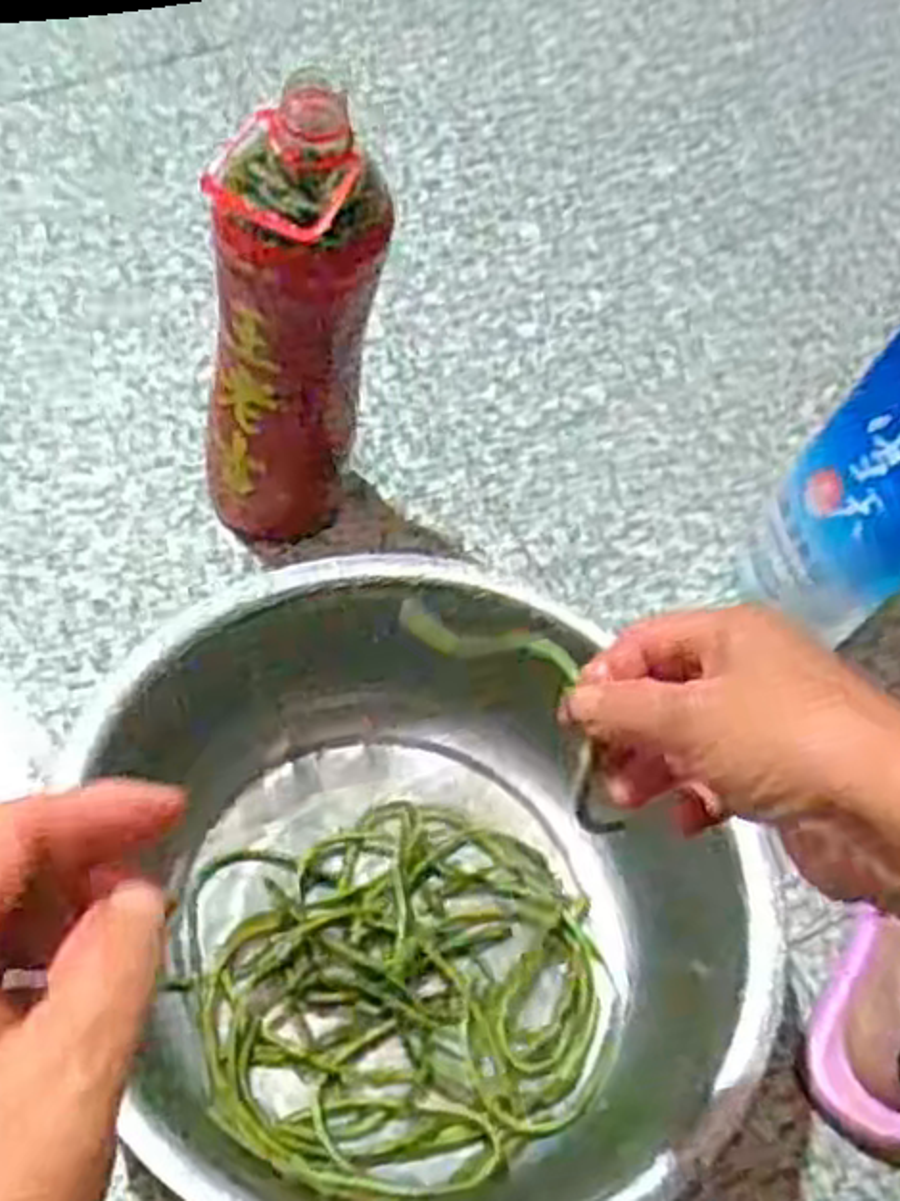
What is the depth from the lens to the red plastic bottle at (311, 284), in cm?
71.7
